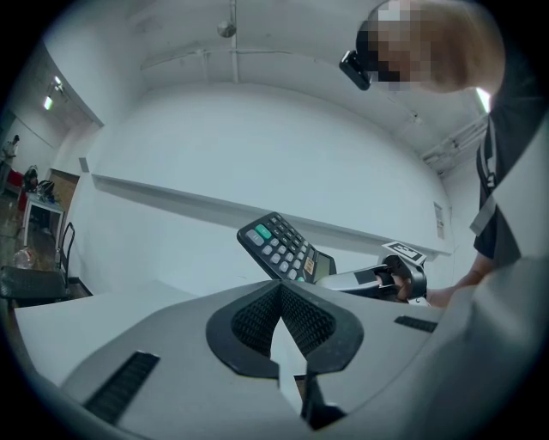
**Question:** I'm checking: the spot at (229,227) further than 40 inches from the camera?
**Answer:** no

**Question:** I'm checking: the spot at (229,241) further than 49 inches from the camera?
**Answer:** no

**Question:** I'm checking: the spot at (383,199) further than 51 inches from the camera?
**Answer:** no

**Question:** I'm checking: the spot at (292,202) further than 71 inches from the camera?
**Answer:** no

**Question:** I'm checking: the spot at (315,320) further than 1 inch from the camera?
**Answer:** yes

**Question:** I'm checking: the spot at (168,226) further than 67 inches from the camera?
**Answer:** no

